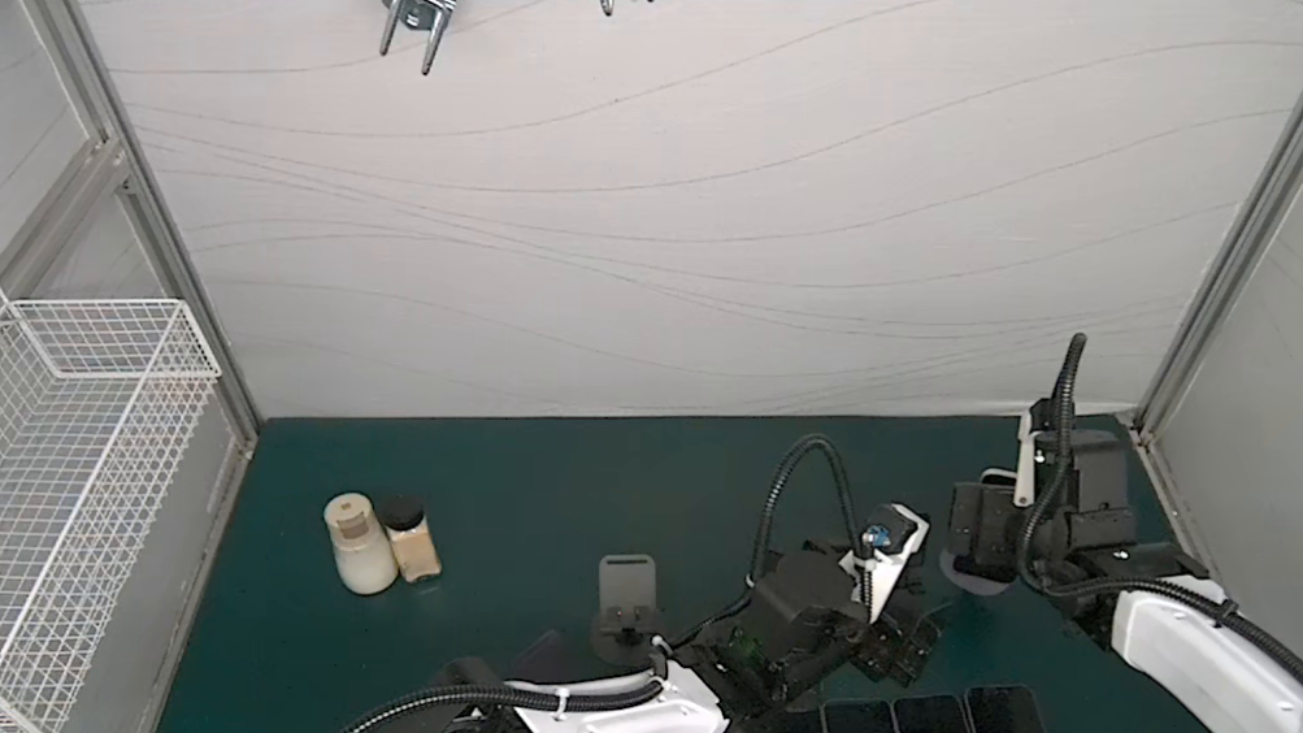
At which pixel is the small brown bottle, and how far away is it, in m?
(408, 528), 1.010 m
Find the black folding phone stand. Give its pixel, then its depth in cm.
(786, 589), 67.6 cm
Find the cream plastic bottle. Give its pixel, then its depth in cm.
(366, 563), 105.3 cm
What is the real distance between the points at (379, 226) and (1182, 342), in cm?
96.5
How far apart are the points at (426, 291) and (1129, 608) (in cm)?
82.3
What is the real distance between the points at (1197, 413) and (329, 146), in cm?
108.0
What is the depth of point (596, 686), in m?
0.592
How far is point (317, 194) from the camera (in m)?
1.021
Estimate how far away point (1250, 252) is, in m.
1.059
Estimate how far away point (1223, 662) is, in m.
0.555
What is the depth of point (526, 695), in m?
0.551
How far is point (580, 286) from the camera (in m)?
1.113
